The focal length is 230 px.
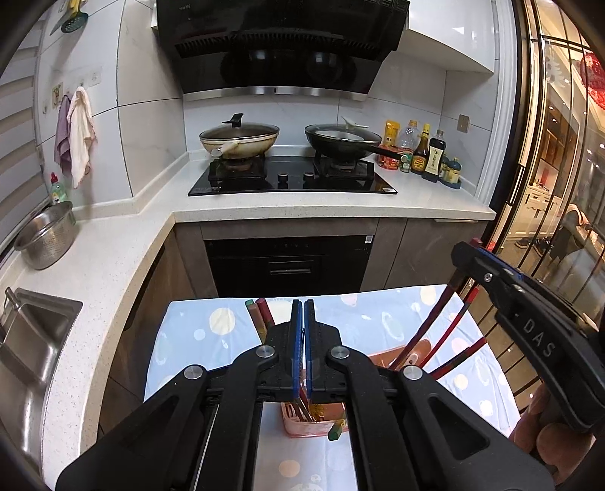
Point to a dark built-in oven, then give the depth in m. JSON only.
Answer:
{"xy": [287, 264], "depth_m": 0.832}

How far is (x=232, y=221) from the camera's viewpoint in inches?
27.28

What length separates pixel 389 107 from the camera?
104.0 cm

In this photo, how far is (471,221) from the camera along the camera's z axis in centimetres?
82.3

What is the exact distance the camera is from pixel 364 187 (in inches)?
32.73

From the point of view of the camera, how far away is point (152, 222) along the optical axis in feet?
1.888

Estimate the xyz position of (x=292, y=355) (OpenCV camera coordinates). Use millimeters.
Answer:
(-4, 41, 80)

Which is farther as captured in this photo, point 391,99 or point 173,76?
point 391,99

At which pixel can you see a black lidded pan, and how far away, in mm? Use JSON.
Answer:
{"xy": [342, 139], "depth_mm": 780}

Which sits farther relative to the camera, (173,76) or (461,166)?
(461,166)

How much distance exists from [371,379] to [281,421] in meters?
0.302

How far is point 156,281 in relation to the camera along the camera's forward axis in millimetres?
525

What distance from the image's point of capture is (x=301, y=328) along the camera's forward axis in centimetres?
10.3

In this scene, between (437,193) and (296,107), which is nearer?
(437,193)

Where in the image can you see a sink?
(30, 332)

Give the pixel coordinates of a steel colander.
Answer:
(47, 234)

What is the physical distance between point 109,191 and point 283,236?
0.622 m

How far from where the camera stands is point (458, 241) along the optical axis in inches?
34.96

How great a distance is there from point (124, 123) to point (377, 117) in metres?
1.159

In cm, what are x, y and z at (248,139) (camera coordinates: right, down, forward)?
(-19.0, -37.0, 73.6)

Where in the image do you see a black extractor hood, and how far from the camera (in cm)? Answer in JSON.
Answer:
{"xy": [280, 45], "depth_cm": 67.6}

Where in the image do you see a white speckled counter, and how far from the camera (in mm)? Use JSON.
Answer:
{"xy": [302, 206], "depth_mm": 686}

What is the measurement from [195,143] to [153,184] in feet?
1.503
